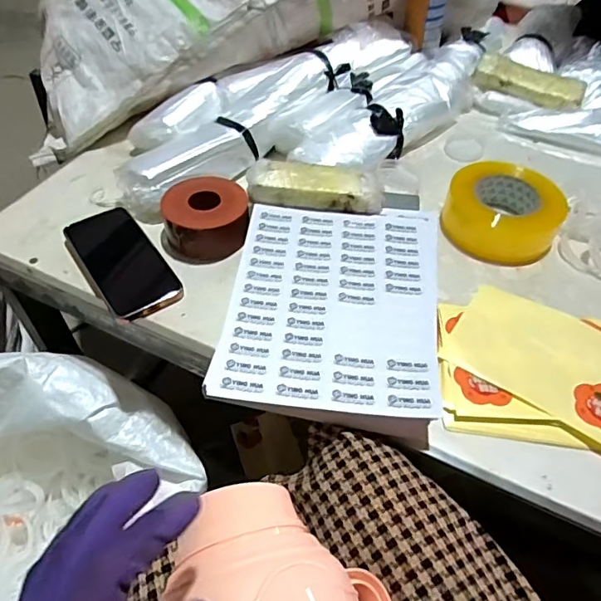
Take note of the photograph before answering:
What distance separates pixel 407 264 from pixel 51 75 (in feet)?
2.001

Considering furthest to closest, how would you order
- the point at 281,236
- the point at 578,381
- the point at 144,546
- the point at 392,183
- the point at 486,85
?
the point at 486,85
the point at 392,183
the point at 281,236
the point at 578,381
the point at 144,546

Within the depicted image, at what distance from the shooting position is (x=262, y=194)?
0.600 m

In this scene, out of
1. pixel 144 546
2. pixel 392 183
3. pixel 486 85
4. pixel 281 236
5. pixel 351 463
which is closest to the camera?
pixel 144 546

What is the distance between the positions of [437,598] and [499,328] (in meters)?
0.265

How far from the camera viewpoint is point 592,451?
17.73 inches

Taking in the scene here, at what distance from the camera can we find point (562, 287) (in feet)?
1.932

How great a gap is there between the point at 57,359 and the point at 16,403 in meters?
0.067

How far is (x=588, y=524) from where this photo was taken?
1.378ft

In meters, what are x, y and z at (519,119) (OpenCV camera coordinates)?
(0.338, -0.280, 0.790)

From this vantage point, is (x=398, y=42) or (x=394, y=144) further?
(x=398, y=42)

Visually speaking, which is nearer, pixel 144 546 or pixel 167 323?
pixel 144 546

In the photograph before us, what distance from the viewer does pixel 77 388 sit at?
0.601 meters

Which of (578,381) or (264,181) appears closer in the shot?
(578,381)

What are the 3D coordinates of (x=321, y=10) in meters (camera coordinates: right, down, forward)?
(0.033, -0.449, 0.790)

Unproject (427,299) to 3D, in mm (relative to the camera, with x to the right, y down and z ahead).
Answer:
(129, -1, 519)

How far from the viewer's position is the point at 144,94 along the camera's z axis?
0.730 metres

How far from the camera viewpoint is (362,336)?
19.18 inches

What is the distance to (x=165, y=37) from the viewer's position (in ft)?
2.387

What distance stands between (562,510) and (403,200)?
373 millimetres

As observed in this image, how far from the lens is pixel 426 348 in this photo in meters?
0.479

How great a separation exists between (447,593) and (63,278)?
483 mm

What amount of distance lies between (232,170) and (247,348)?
310mm
